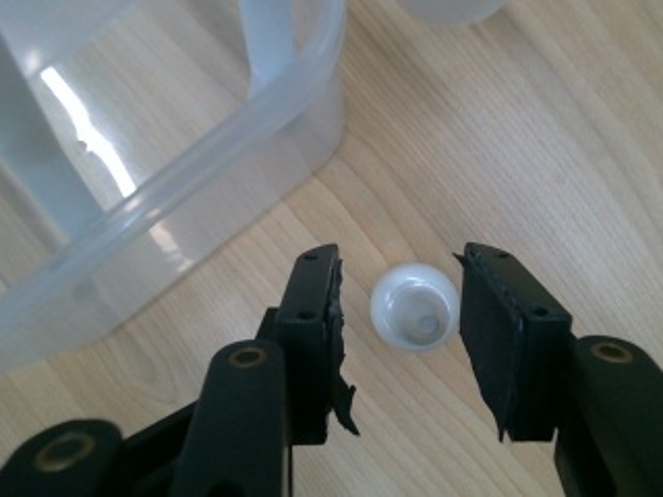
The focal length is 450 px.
Taking depth into account, what's the distance between the spot at 342,454 and the spot at 15,195?
A: 0.399 metres B: 0.192 metres
B

What's the spatial distance between the spot at 326,334 and the spot at 162,114?
A: 0.078 metres B: 0.171 metres C: 0.035 metres D: 0.376 metres
B

How far away does the spot at 411,40 sit from the point where this was shot?
A: 0.594 metres B: 0.201 metres C: 0.117 metres D: 0.345 metres
B

How far is the spot at 326,334 from me, looking through this camera?
A: 0.077 metres B: 0.037 metres C: 0.159 metres
A

Camera distance of the spot at 15,195?
A: 0.217 metres B: 0.334 metres
A

How far into the scene is the spot at 342,454, counting from the camera?
A: 0.388 metres B: 0.203 metres
B

Give me the range from the camera to the spot at 162,114.
A: 0.073 metres B: 0.124 metres C: 0.210 metres
C

